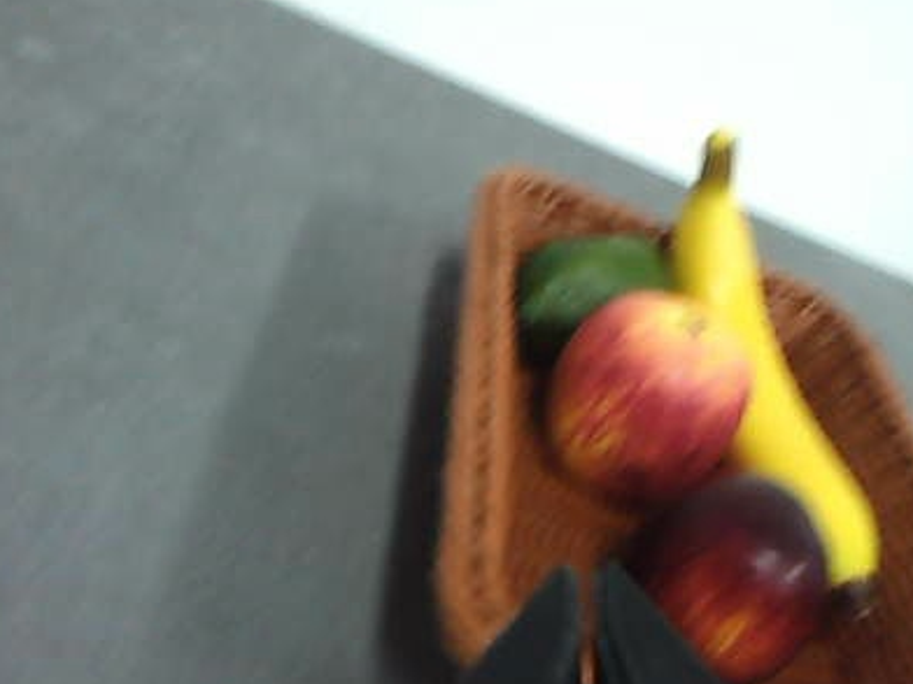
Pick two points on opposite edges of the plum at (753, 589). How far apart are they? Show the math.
True span ~ 5.3 cm
Edges: (686, 502), (800, 649)
Span in pixels = sqrt((800 - 686)**2 + (649 - 502)**2) = 186 px
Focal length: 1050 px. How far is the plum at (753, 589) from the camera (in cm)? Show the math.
Depth = focal length * true span / span in pixels = 1050 * 5.3 / 186 = 29.9 cm
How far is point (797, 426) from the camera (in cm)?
40.6
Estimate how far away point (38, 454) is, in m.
0.29
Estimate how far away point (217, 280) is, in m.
0.40
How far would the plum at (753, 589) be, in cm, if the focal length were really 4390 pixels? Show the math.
Depth = focal length * true span / span in pixels = 4390 * 5.3 / 186 = 125.1 cm
